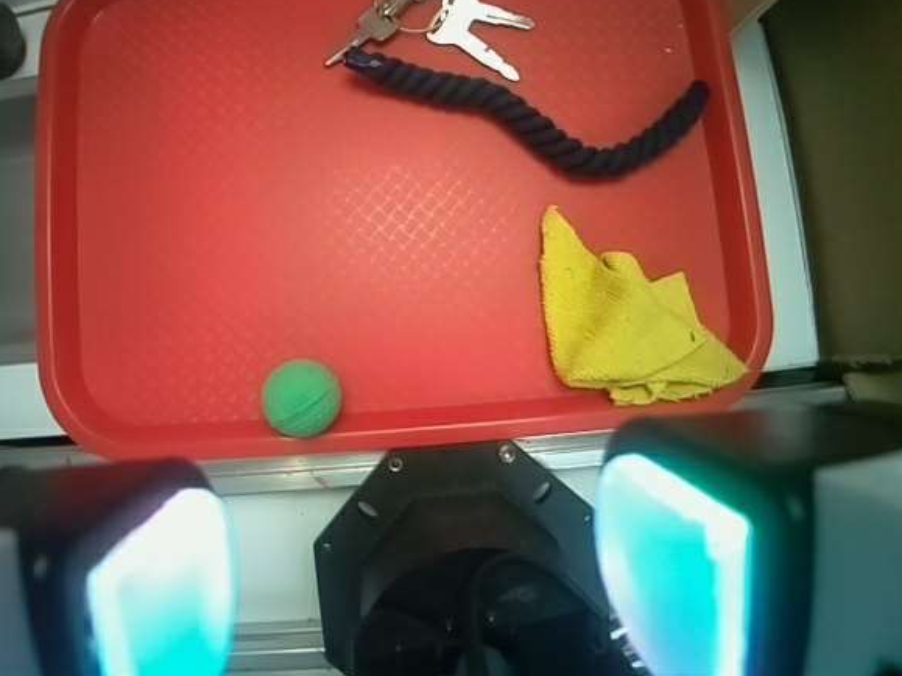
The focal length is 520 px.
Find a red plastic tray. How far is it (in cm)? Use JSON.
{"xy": [197, 211], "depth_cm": 29.2}
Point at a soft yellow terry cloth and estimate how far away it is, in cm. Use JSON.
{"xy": [628, 323], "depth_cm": 26.9}
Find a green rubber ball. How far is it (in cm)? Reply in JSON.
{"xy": [303, 399], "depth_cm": 25.2}
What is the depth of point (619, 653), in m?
0.193
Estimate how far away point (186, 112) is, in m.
0.295
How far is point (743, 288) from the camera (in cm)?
29.1
